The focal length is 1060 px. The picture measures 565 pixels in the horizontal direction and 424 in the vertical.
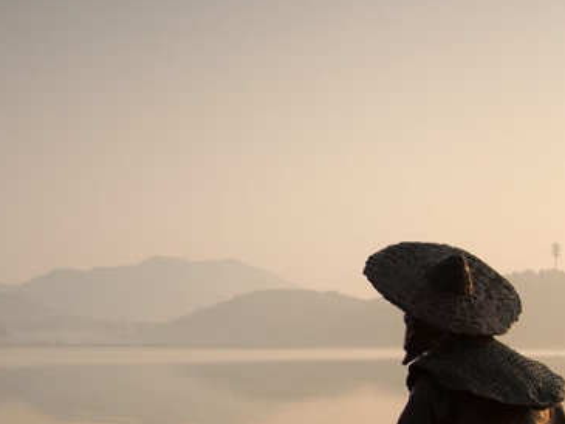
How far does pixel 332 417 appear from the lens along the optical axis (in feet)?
87.6

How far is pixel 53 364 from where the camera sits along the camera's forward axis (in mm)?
75257

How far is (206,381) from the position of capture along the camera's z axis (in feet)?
153

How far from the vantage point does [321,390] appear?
3791 cm

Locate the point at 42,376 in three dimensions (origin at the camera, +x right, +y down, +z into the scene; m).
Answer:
(-12.18, 8.40, 52.51)

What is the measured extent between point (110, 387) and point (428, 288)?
122 feet

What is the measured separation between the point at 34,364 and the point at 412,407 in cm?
7220

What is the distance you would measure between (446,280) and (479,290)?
0.30 m

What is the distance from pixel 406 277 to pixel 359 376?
1724 inches

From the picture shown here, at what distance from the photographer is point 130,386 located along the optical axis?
1678 inches

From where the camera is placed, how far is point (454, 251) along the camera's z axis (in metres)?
6.33

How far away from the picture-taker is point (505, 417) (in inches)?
220

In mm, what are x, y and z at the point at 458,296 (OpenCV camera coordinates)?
(958, 469, 5954)

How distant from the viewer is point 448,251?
6363 millimetres

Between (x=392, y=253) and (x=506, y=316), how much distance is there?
722mm

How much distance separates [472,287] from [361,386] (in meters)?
35.1

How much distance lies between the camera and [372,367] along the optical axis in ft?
205

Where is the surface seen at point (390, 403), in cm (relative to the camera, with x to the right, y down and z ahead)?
(315, 562, 3135)
